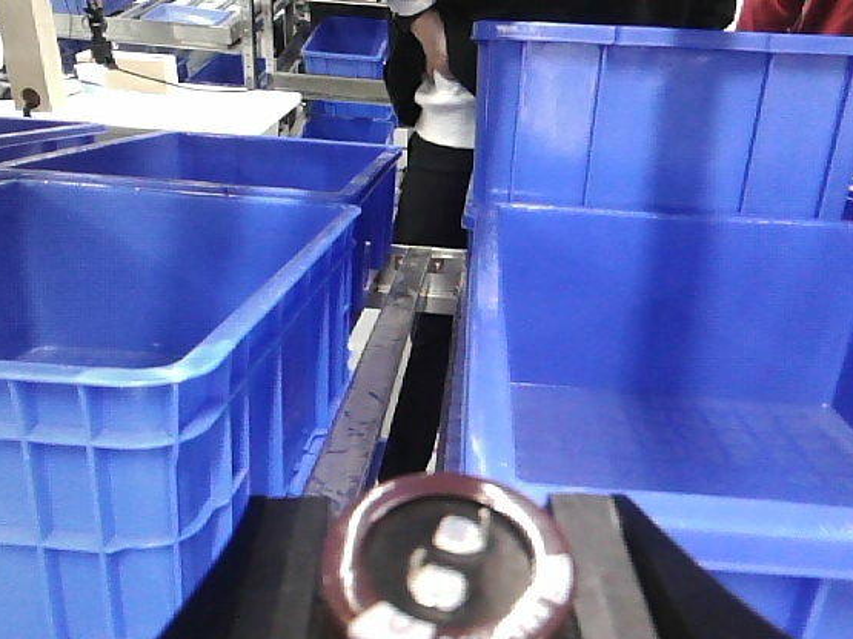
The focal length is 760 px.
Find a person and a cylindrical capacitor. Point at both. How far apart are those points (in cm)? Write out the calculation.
Person: at (437, 94), depth ≈ 108.3 cm
Cylindrical capacitor: at (449, 578), depth ≈ 8.6 cm
Gap across the image ≈ 37.9 cm
Depth gap = 108.3 - 8.6 = 99.7 cm
Distance = sqrt(gap across the image^2 + depth gap^2) = sqrt(37.9^2 + 99.7^2) = 106.7 cm
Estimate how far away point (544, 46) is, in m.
0.61
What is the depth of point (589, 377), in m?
0.67
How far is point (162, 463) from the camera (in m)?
0.29
